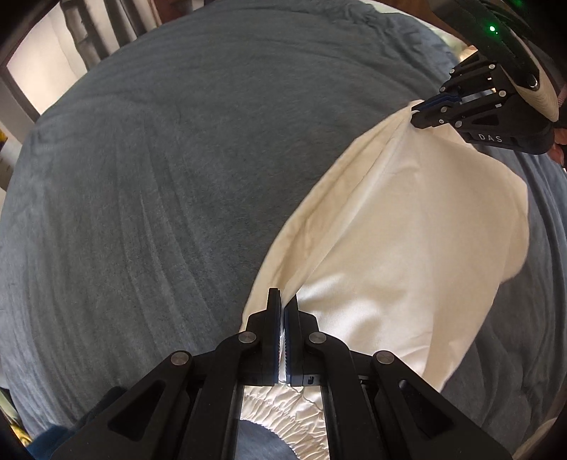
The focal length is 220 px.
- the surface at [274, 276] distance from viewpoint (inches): 5.5
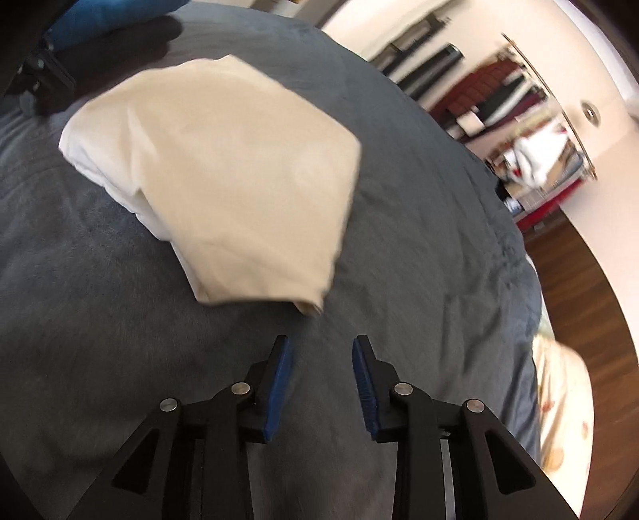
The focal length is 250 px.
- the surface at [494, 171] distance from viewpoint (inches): 41.6
